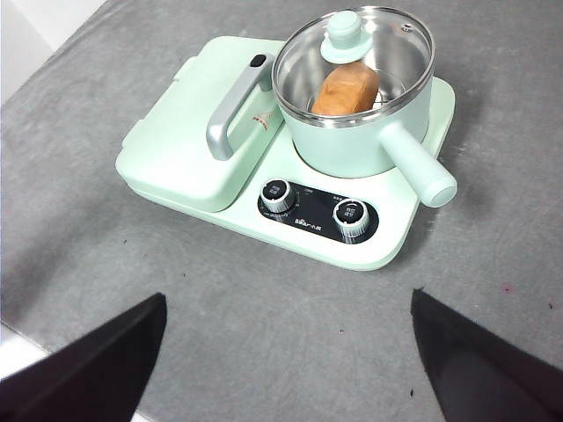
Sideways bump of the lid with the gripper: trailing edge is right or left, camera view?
left
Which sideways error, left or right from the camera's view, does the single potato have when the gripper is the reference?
right
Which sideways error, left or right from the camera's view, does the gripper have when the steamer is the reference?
left
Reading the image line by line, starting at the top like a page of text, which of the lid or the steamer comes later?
the steamer
